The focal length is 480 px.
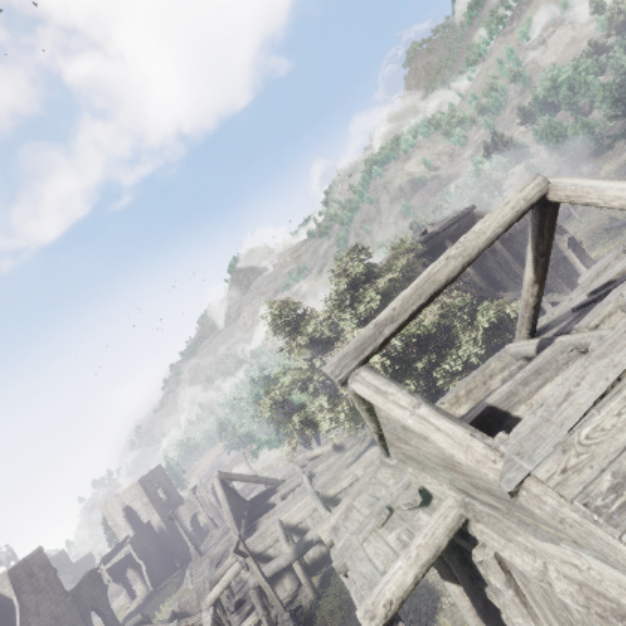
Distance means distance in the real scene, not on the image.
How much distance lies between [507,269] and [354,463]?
15063mm

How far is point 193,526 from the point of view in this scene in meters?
58.2

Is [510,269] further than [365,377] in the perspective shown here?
Yes

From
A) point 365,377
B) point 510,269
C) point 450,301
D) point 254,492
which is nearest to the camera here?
point 365,377

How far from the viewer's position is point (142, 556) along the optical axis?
5216cm

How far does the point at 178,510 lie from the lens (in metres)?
57.7

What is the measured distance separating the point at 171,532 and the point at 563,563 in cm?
5909

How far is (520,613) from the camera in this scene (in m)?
7.53

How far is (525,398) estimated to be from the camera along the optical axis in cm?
1017

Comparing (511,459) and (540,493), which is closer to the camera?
(540,493)

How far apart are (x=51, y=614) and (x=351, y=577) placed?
3919 cm

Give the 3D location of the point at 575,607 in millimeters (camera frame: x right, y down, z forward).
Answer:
(2734, 3060, 5317)

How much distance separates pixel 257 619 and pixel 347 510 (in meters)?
16.8

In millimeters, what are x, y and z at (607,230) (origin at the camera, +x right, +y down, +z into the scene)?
(26241, -7454, 43610)

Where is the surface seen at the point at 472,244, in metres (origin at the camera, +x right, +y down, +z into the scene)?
(2.69, -1.18, 8.16)

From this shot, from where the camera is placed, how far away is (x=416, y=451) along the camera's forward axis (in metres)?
8.42

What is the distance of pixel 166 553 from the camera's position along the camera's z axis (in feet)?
183

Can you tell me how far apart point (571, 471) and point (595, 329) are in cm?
687

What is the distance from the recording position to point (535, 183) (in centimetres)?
836

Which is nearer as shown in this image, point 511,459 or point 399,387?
point 511,459

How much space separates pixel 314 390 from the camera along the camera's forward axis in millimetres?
20674

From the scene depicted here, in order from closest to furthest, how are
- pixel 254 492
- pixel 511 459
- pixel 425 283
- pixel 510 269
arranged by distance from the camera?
pixel 511 459 < pixel 425 283 < pixel 510 269 < pixel 254 492

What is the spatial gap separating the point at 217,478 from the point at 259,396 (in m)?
14.0
